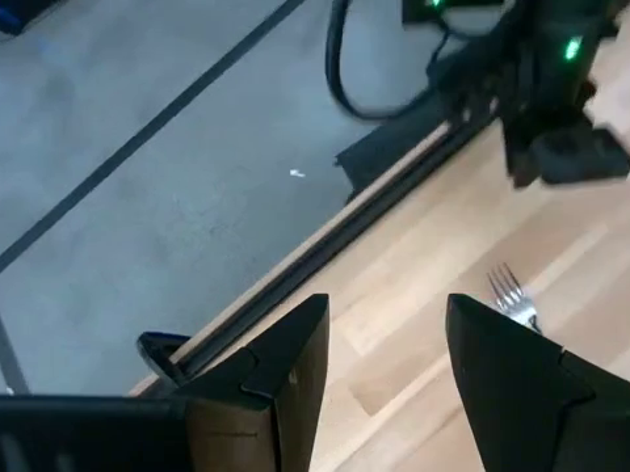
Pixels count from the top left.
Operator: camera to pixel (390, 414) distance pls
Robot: Maybe 40 centimeters.
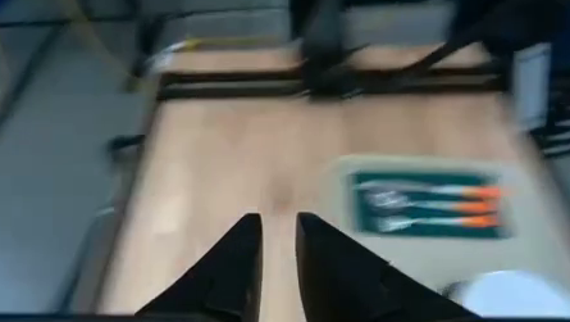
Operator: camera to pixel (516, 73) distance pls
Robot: Maybe 83 centimeters.
